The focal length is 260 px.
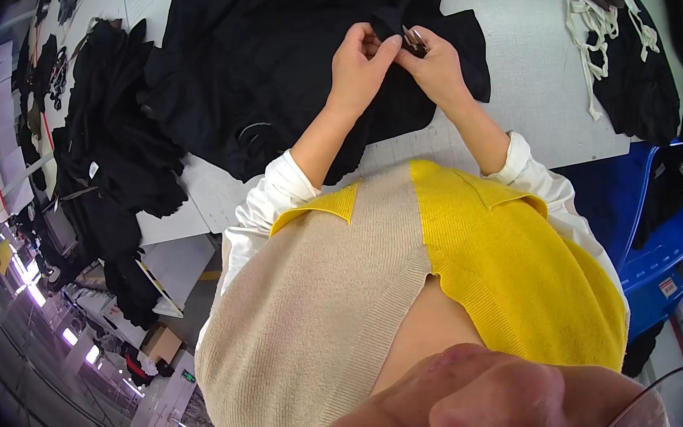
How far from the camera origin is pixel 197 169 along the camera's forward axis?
1.957 feet

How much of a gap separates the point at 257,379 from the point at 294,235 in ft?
0.503

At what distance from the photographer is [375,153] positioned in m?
0.488

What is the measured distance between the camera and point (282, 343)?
0.580ft

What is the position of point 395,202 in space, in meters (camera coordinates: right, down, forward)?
(0.056, -0.011, 0.260)

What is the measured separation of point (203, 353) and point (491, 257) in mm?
256

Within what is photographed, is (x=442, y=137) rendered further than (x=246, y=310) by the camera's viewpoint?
Yes

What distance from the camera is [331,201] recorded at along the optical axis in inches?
10.56

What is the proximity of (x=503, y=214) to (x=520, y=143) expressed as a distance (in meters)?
0.138

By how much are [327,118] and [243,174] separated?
0.248 metres

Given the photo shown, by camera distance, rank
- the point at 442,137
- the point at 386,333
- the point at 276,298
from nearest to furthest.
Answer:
the point at 386,333
the point at 276,298
the point at 442,137

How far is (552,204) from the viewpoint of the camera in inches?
10.04

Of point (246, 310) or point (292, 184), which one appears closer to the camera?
point (246, 310)

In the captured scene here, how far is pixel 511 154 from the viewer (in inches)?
10.41

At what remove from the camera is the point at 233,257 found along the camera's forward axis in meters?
0.279

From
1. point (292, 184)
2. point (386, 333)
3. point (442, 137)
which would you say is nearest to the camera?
point (386, 333)

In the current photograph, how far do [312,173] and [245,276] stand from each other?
0.500 feet

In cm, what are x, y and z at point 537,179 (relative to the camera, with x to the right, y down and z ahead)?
(25.2, -4.2, 26.1)

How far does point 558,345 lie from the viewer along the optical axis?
126 mm

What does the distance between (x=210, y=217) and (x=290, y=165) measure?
485 mm

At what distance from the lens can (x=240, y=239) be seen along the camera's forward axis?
294 millimetres

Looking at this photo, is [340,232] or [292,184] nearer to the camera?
[340,232]

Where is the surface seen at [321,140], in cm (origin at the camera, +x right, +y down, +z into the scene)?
(-2.3, -8.2, 28.3)
